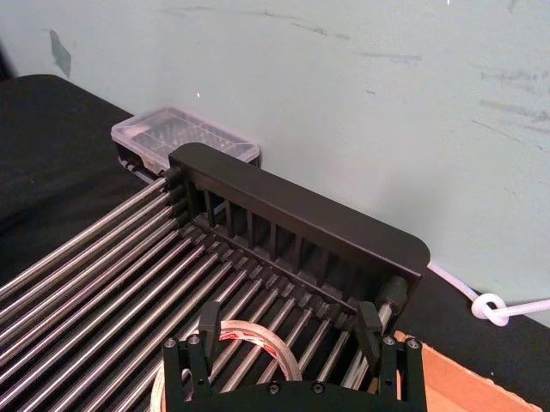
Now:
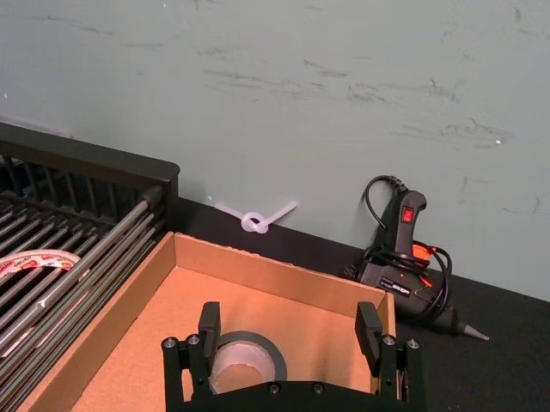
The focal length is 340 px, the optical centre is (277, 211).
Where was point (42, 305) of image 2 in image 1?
out of view
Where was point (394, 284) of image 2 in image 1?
out of view
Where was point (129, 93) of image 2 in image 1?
[347, 113]
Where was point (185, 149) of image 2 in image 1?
[406, 192]
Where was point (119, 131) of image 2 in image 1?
[319, 153]
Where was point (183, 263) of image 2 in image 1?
hidden
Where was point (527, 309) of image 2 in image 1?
out of view
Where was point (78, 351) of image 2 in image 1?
out of view
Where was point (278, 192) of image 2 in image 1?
[541, 277]
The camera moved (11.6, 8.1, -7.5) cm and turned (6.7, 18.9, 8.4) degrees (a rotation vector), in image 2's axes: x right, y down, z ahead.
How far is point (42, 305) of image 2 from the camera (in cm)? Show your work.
Same point in image 1: out of view, so can't triangulate
Depth by eye ≈ 18.7 cm
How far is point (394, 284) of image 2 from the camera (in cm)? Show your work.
Same point in image 1: out of view, so can't triangulate
Depth by eye ≈ 29.3 cm
